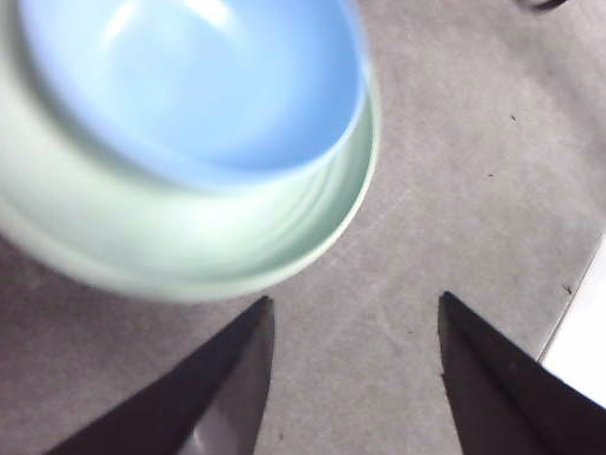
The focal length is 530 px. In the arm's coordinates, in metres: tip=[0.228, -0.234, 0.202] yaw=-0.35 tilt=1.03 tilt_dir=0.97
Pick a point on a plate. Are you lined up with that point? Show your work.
Plate: pixel (209, 251)
Going straight down, the gripper lands at: (218, 445)
Gap right in the picture: about -0.027 m
Gap up in the picture: about 0.062 m
Picture right, in the arm's axes = (cos(yaw), sin(yaw)) = (cos(-0.35), sin(-0.35)) = (0.939, -0.343)
Picture up, in the arm's axes = (-sin(yaw), cos(yaw)) = (0.343, 0.939)
Move = gap right * picture right + gap up * picture up = -0.027 * (0.939, -0.343) + 0.062 * (0.343, 0.939) = (-0.004, 0.067) m
New position = tip + move = (0.228, -0.234) + (-0.004, 0.067) = (0.224, -0.167) m
Distance to move = sqrt((-0.004)^2 + 0.067^2) = 0.067 m
Lined up (within 0.02 m)? 0.067 >= 0.02, so no
